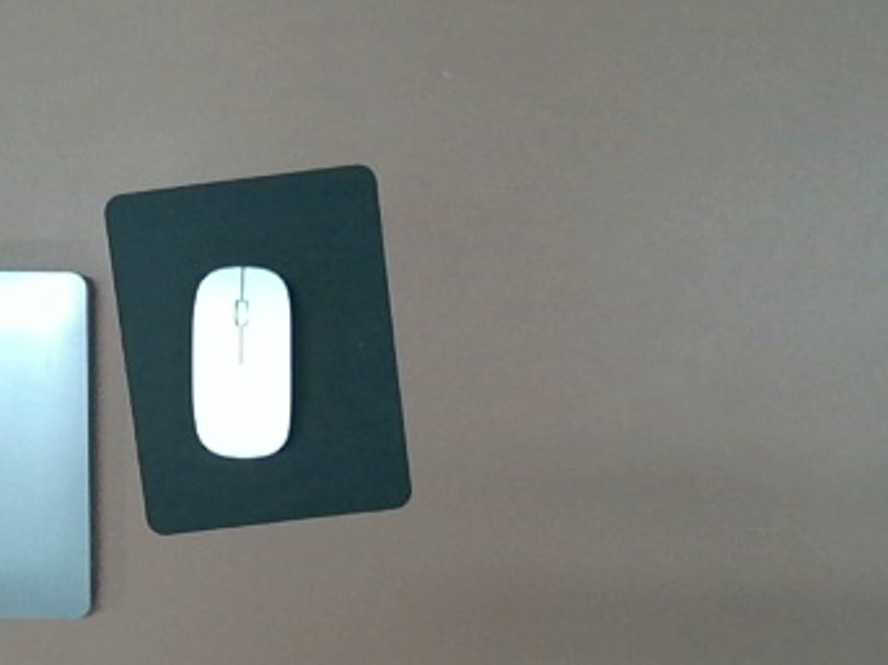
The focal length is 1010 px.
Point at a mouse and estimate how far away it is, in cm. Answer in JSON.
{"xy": [242, 301], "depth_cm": 59.5}
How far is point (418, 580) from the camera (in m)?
0.626
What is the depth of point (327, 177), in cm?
60.0
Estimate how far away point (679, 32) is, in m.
0.590
